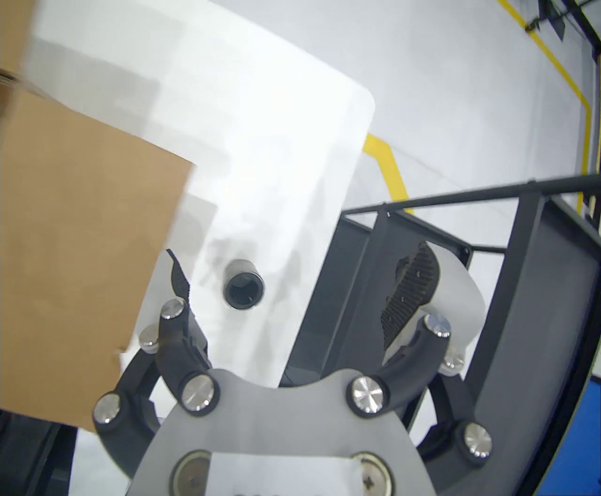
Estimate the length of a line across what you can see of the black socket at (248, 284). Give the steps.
Actual span ≈ 4.7 cm
Endpoints: (223, 284), (264, 284)
Span in pixels = 264 − 223 = 41 px
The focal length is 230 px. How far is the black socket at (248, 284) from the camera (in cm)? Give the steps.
Distance = focal length × actual span ÷ span in pixels = 230 × 4.7 ÷ 41 = 26.4 cm
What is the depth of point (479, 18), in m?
1.213
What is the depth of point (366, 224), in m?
1.059
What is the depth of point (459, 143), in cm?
121.6
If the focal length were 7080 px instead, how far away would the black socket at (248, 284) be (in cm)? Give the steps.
Distance = focal length × actual span ÷ span in pixels = 7080 × 4.7 ÷ 41 = 811.6 cm
